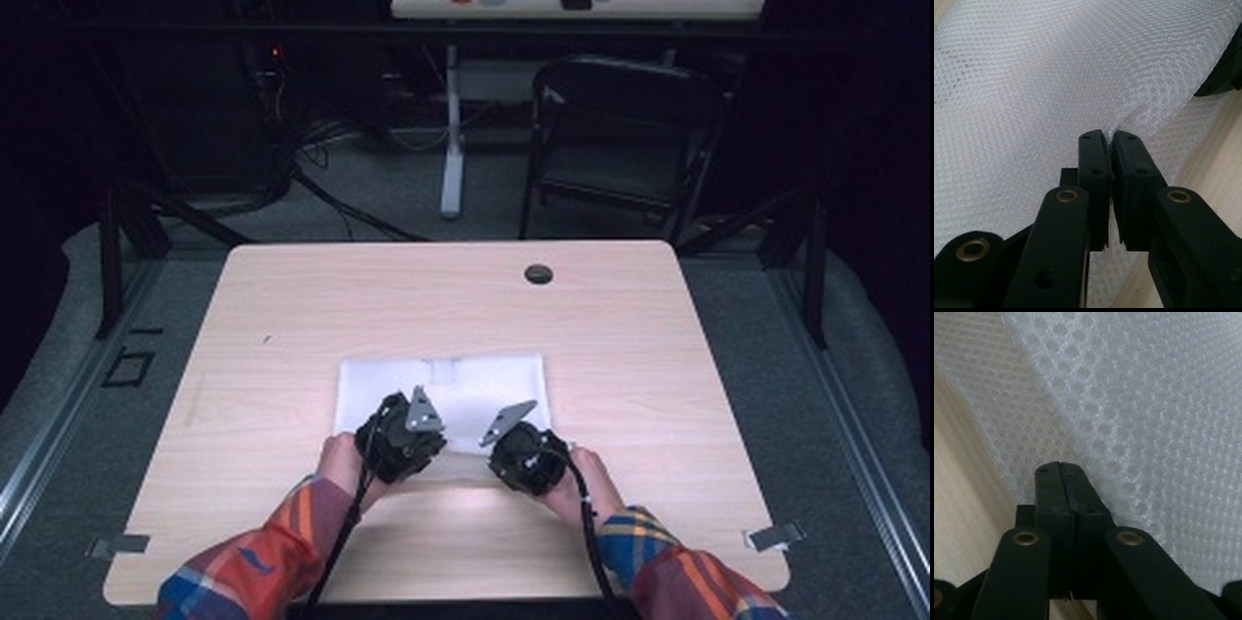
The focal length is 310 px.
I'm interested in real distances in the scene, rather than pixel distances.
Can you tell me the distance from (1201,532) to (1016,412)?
0.230ft

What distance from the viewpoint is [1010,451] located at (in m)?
0.106

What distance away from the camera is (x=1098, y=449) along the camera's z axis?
84 millimetres

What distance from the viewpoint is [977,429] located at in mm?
112

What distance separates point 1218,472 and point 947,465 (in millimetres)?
93

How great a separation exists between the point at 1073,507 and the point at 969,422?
0.066 meters

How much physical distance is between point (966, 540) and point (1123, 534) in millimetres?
61

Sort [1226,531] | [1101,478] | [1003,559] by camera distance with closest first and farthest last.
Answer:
[1003,559], [1101,478], [1226,531]

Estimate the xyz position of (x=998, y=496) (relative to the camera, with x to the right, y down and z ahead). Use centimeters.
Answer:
(-3.2, 1.1, 10.9)

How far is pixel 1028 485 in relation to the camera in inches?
4.03

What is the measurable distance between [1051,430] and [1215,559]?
0.217 ft

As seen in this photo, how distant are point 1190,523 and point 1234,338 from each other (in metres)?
0.089

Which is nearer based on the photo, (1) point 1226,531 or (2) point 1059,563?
(2) point 1059,563

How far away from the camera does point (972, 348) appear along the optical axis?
0.112 metres

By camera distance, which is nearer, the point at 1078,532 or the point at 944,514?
the point at 1078,532

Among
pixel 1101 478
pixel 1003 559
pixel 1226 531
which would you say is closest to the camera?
pixel 1003 559

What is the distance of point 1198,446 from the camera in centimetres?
10.8

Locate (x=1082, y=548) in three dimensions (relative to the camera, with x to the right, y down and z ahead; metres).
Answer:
(-0.001, 0.017, 0.066)

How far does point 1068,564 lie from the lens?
0.220 feet

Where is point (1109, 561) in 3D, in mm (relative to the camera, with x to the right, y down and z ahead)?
(4, 19, 63)

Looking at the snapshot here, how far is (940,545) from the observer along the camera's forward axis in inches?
3.93

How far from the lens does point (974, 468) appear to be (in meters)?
0.109

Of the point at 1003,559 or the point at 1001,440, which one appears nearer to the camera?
the point at 1003,559
